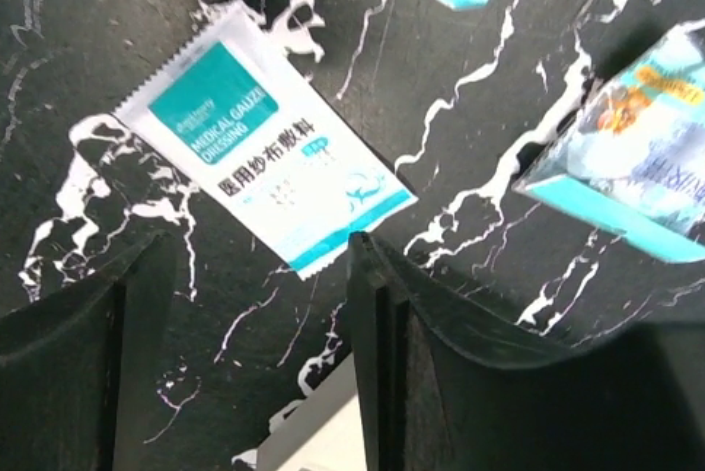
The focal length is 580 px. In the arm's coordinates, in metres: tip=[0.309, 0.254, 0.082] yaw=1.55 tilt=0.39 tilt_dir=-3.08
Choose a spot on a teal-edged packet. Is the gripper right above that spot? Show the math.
Teal-edged packet: at (657, 150)
Going straight down, the gripper lands at: (270, 136)
Error right in the picture ≈ 0.135 m
Error up in the picture ≈ 0.002 m
Picture right, in the arm's axes = (cos(yaw), sin(yaw)) = (cos(1.55), sin(1.55)) = (0.021, 1.000)
Picture up, in the arm's axes = (-sin(yaw), cos(yaw)) = (-1.000, 0.021)
Move = error right × picture right + error up × picture up = 0.135 × (0.021, 1.000) + 0.002 × (-1.000, 0.021) = (0.001, 0.135) m
Goal = tip + move = (0.309, 0.254) + (0.001, 0.135) = (0.310, 0.389) m
Distance to move = √(0.001² + 0.135²) = 0.135 m
Lined up (within 0.02 m)? 0.135 ≥ 0.02, so no
